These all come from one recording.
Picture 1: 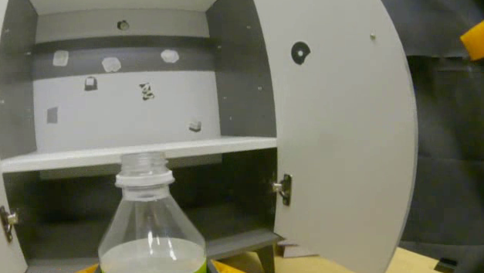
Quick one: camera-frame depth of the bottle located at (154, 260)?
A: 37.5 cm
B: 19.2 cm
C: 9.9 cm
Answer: C
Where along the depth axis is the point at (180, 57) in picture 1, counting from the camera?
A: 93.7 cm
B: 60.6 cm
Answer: B
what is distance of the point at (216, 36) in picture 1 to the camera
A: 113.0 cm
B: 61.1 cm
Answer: B
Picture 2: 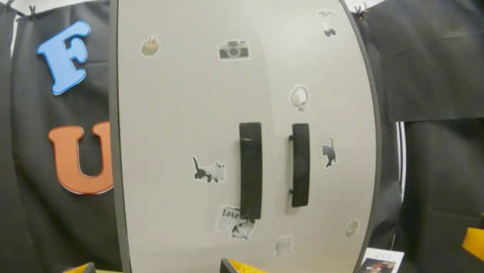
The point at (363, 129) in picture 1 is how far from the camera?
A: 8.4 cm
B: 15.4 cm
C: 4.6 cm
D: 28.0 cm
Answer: D
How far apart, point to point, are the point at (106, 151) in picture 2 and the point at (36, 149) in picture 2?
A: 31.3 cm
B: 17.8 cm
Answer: A
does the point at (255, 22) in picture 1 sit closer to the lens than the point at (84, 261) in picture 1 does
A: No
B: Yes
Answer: A
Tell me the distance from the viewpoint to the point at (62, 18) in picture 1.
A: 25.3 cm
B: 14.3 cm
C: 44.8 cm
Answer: C
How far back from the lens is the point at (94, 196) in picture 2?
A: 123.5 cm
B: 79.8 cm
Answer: B
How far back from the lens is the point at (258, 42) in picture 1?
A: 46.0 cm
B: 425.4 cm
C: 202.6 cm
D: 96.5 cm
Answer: A
